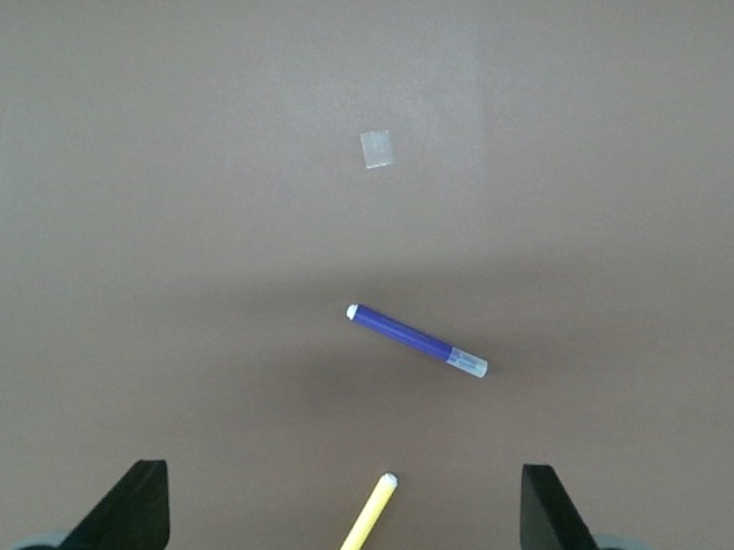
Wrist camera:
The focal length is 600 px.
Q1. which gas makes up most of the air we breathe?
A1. nitrogen

Q2. Where along the depth axis is the yellow pen near (x=358, y=535), counting from the camera?
A2. 554 millimeters

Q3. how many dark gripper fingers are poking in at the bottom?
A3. two of them

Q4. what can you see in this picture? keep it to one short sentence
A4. two markers and a small clear square on a plain brownish-grey surface, with dark gripper fingers at the bottom edge.

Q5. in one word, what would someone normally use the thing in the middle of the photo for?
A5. drawing

